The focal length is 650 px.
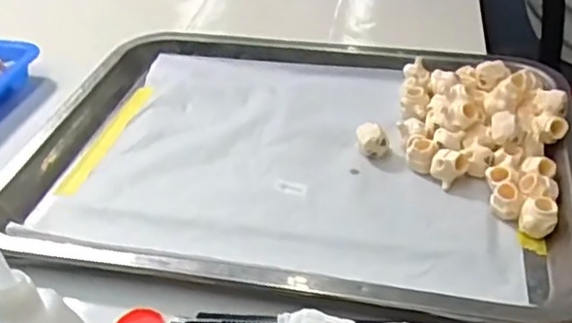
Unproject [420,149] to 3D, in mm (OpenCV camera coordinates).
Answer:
(85, -7, 407)

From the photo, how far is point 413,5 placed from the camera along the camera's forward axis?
64.9 cm

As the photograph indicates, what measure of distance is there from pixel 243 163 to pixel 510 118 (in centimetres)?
17.5

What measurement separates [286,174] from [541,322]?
18.2 cm

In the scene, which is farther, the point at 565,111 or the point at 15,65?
the point at 15,65

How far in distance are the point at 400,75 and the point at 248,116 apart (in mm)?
124

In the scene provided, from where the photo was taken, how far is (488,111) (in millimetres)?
431

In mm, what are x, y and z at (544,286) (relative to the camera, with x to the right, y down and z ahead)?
(137, 66, 338)

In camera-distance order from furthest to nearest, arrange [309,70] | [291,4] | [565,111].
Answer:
[291,4] → [309,70] → [565,111]

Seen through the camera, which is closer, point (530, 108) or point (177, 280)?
point (177, 280)

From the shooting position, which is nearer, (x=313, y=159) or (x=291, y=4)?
(x=313, y=159)

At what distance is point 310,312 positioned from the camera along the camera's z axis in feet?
1.013

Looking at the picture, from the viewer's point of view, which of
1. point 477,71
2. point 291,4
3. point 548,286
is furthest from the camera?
point 291,4

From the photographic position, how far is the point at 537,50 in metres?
0.989

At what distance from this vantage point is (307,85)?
505mm

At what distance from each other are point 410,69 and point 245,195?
6.82 inches

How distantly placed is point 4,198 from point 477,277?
0.911ft

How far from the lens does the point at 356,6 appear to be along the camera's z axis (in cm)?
66.3

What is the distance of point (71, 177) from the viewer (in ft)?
1.421

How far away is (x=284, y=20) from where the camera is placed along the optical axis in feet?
2.230

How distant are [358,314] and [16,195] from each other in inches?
8.79

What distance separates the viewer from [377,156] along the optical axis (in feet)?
1.393

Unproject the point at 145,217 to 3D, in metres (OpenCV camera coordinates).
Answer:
(-0.085, 0.034, 0.393)
